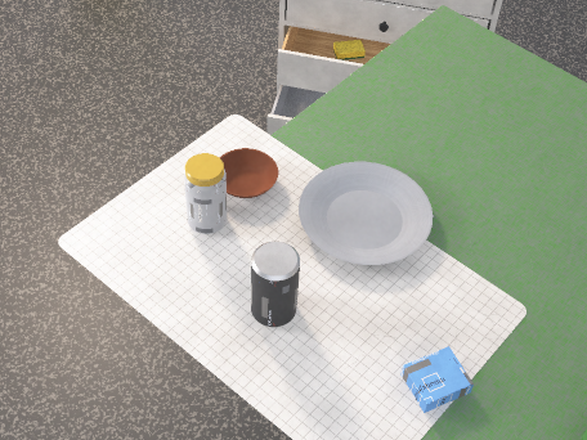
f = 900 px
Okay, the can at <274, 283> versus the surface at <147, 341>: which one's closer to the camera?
can at <274, 283>
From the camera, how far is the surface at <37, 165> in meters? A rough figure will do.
2.6
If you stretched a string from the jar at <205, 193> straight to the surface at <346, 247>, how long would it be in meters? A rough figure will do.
0.2
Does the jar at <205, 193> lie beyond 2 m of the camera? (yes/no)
No
